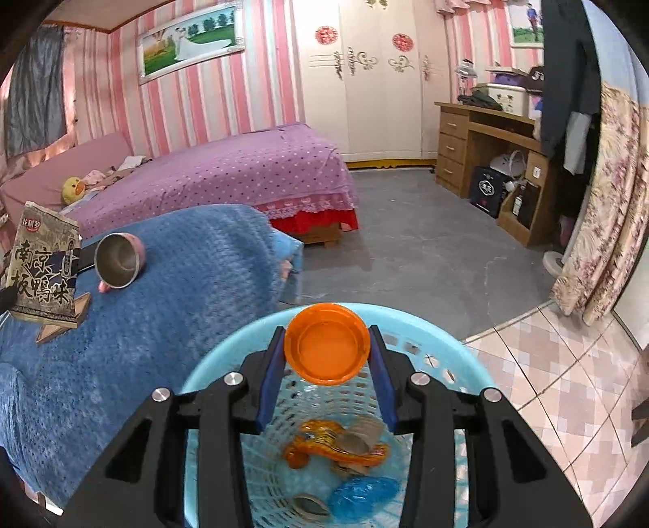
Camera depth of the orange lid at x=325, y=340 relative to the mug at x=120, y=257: closer.
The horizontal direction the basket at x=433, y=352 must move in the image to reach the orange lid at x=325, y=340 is left.
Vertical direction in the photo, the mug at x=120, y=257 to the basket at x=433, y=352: down.
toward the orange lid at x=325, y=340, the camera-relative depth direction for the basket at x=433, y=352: closer
